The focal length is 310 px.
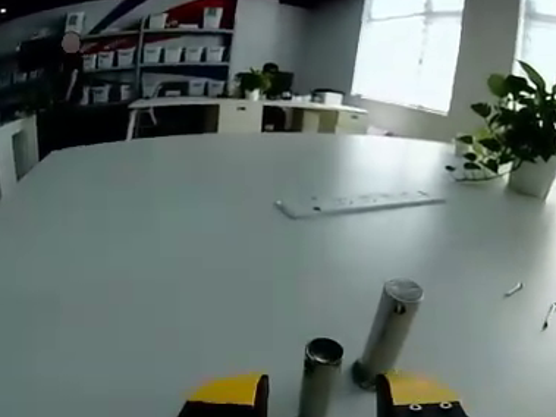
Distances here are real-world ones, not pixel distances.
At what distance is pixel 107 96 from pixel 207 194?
16.552 feet

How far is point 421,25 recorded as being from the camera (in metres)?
2.856

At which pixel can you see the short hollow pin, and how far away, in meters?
[316,388], 0.102 meters

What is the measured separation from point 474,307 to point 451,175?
53.9cm

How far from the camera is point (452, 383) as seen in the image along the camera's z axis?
0.474 feet

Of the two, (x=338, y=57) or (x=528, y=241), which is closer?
(x=528, y=241)

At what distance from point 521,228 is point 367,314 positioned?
382mm

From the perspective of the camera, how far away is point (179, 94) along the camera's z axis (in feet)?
15.411

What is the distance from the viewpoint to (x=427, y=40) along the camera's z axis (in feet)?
9.262

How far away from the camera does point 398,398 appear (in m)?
0.077

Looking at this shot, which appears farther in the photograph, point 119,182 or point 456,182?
point 456,182

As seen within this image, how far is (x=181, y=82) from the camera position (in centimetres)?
463.0

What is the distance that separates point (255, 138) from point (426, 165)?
0.450m

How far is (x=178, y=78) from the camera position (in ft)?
15.086

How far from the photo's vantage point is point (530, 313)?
0.202 metres

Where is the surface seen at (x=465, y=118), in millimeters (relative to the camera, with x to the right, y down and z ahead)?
(1686, -880, 2406)

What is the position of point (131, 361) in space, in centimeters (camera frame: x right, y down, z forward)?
(-9.1, 8.7, 15.4)

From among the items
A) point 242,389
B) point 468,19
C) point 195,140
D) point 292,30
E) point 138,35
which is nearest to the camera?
point 242,389
